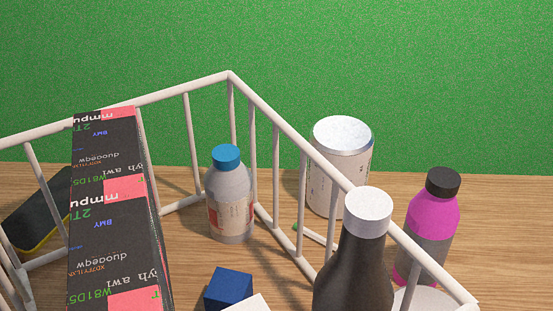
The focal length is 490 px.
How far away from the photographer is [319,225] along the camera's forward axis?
600mm

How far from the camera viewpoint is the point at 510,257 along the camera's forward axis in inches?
22.17

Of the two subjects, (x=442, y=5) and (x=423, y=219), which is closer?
(x=423, y=219)

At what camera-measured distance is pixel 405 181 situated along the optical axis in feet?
2.17

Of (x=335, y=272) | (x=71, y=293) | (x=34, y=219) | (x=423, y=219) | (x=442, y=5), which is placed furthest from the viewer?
(x=442, y=5)

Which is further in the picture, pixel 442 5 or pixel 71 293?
pixel 442 5

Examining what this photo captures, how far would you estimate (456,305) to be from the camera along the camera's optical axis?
476mm

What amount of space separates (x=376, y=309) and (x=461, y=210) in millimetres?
323

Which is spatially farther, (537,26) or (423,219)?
(537,26)

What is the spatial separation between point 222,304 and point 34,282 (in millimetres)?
219

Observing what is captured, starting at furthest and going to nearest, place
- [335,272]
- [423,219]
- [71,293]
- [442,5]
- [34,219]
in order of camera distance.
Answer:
[442,5] > [34,219] > [423,219] > [335,272] > [71,293]

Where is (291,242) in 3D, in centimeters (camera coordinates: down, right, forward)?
(10.1, 1.7, 56.6)

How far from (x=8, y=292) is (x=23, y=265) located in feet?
0.42

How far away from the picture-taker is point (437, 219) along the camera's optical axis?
456 millimetres

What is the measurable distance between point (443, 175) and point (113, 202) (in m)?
0.29

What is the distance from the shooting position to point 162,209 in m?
0.60

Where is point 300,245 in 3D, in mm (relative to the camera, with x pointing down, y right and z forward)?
(98, 26, 536)

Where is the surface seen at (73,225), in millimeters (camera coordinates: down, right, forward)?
(50, -144, 349)

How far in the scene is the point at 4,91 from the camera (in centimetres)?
101.9

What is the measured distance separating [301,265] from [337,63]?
1.676 feet

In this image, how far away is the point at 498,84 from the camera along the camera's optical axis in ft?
3.16

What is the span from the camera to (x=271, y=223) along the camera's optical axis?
58.7 cm

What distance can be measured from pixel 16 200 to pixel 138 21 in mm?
418
